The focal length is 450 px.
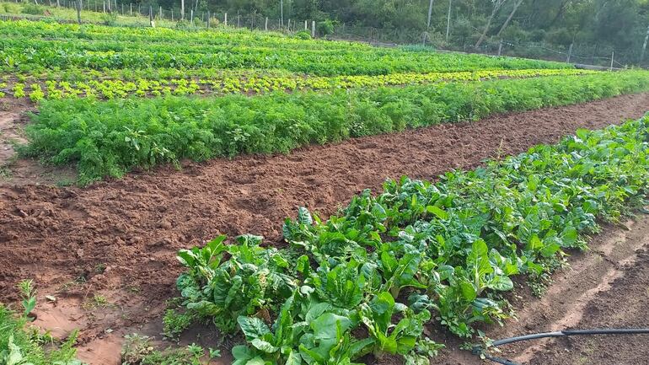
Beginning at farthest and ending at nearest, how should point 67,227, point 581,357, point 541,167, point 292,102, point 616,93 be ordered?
point 616,93 → point 292,102 → point 541,167 → point 67,227 → point 581,357

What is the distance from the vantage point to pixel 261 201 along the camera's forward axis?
629cm

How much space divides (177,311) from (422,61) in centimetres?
2386

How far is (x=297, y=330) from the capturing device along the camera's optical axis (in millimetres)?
3521

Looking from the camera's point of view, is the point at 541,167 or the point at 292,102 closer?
the point at 541,167

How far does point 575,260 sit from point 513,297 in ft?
5.09

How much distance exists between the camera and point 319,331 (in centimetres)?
340

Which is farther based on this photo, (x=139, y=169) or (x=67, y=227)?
(x=139, y=169)

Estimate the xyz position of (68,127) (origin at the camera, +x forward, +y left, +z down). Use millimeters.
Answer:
(6773, 3814, -817)

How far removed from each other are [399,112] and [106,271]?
25.0 ft

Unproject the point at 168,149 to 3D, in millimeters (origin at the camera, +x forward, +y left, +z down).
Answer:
(7152, 2448, -517)

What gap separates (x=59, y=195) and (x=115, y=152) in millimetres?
1051

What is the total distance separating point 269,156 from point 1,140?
14.8ft

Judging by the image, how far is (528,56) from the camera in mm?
48250

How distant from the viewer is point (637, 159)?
29.4ft

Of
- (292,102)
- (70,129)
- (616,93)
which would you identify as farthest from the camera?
(616,93)

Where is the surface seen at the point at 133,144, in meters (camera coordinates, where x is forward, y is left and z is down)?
(6.66, 2.80, -0.56)

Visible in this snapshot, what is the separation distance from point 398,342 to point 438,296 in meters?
0.89

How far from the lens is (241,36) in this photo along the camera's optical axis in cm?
3022

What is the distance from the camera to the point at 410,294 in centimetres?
455

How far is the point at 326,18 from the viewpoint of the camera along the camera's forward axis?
55750mm

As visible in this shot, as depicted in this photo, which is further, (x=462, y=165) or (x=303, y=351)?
(x=462, y=165)

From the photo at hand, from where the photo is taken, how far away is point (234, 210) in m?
5.96
